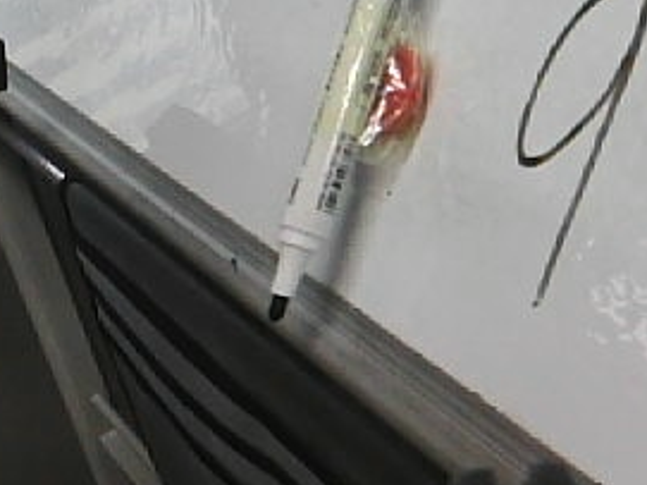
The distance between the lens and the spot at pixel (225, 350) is 0.54m.
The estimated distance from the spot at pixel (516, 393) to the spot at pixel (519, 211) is 0.05m.
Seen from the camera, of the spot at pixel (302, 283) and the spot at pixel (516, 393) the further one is the spot at pixel (302, 283).
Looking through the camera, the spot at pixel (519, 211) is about 0.30m away.
